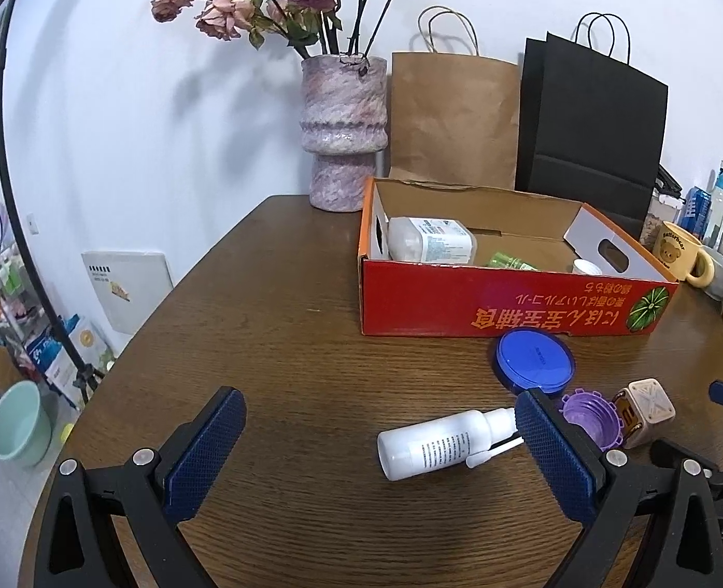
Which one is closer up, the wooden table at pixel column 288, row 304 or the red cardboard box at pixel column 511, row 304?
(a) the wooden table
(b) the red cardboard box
b
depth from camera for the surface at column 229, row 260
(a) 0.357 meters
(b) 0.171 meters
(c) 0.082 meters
a
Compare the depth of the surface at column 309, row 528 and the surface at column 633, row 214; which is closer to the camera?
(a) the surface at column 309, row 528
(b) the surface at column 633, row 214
a
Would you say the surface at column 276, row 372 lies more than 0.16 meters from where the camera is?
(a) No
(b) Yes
b
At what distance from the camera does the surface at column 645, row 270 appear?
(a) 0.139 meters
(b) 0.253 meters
b
